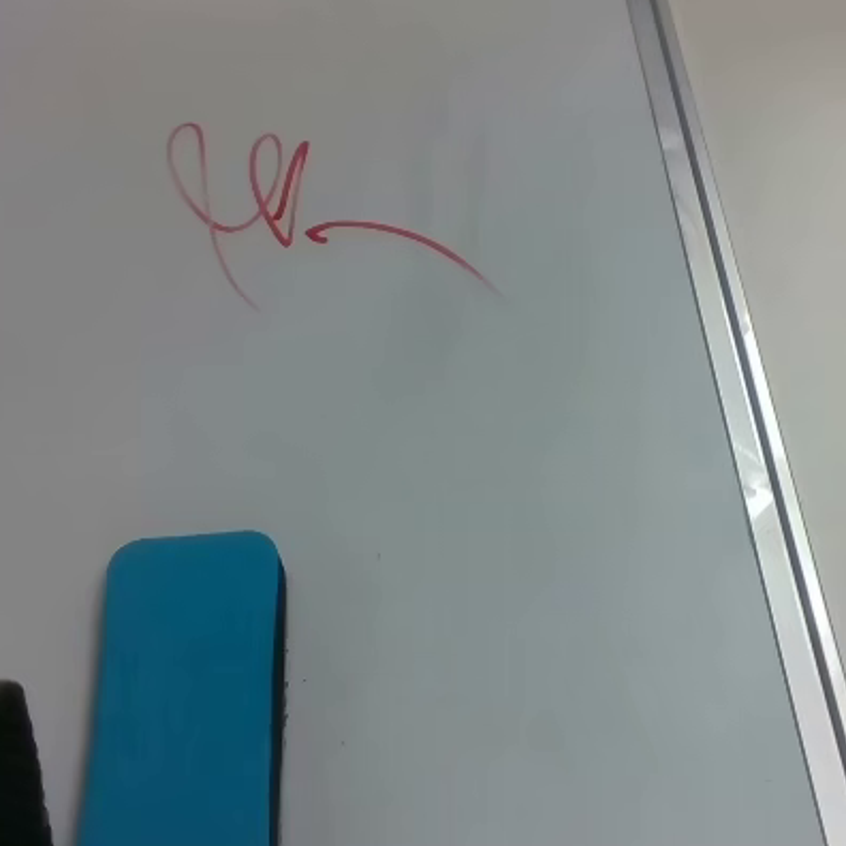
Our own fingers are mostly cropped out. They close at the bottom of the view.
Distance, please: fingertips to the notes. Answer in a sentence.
The gap between the jaw tips and the notes is about 0.447 m.

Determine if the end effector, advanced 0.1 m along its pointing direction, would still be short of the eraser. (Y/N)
Y

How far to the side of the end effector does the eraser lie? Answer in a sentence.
To be in line with the eraser, the fingertips should slide 0.113 m to the left.

